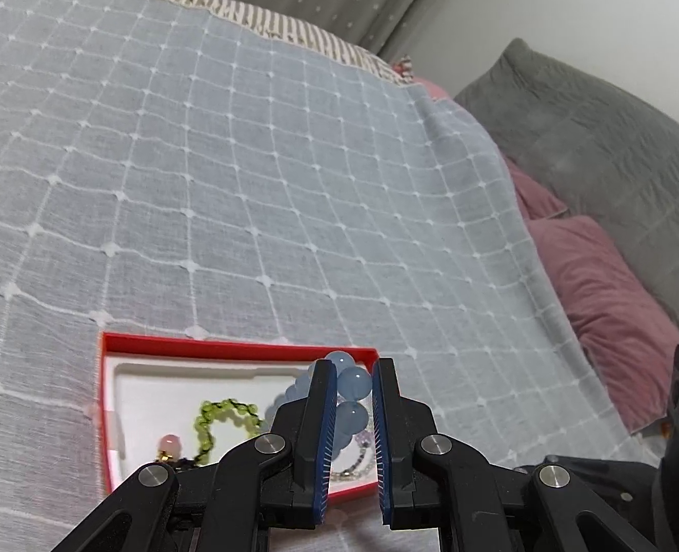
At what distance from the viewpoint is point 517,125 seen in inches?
50.15

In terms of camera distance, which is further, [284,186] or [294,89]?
[294,89]

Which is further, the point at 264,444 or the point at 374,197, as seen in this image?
the point at 374,197

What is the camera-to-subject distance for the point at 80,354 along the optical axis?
197 mm

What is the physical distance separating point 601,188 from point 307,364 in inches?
46.07

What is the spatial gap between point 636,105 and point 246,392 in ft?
4.76

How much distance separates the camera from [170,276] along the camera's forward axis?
0.29 metres

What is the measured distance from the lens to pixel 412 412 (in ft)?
0.28

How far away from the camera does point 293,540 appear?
0.19 meters

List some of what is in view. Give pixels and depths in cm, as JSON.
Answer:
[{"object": "grey quilted cushion", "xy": [640, 168], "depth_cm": 90.0}]

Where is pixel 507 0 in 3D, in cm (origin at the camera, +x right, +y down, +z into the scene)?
(86.1, -144.7, 148.9)

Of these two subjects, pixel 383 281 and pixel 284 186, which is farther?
pixel 284 186

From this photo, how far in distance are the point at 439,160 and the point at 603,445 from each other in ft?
2.04

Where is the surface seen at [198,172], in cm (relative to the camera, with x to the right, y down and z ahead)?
(-16.6, -11.9, 41.7)

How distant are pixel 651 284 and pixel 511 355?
694 millimetres

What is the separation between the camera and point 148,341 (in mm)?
177

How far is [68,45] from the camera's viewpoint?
422 mm

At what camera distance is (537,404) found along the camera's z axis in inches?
16.94
